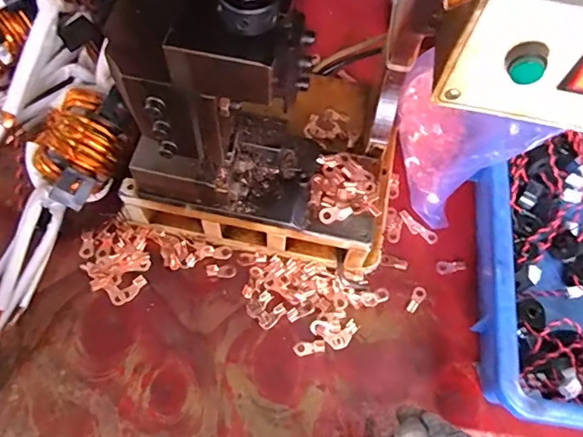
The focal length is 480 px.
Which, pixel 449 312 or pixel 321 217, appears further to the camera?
pixel 449 312

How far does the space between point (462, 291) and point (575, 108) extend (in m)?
0.211

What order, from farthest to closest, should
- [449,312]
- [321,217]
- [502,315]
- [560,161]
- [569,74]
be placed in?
[560,161], [449,312], [321,217], [502,315], [569,74]

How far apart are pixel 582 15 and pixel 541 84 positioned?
1.65 inches

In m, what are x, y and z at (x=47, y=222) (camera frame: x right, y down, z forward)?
(-0.204, 0.004, 0.398)

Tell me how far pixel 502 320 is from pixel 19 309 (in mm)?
375

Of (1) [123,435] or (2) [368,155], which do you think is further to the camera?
(2) [368,155]

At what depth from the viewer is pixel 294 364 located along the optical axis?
0.389 m

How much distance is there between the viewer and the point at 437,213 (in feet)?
1.488

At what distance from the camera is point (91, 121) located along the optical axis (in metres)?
0.394

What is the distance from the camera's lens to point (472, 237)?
0.447m

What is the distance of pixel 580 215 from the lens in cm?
44.1

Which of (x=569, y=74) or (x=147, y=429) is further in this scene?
(x=147, y=429)

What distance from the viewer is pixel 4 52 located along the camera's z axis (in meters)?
0.447

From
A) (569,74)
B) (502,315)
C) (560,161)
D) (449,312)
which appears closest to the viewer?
(569,74)

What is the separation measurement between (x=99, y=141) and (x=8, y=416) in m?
0.225

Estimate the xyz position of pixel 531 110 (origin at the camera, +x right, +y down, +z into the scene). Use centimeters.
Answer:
(13.1, -5.9, 26.2)

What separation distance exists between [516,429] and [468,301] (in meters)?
0.105

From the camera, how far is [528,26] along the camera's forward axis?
0.716 feet

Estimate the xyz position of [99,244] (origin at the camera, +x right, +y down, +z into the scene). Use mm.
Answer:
(-172, 23, 427)

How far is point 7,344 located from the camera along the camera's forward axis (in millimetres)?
387

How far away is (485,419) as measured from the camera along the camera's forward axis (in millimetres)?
377

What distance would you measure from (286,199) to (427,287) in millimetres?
154
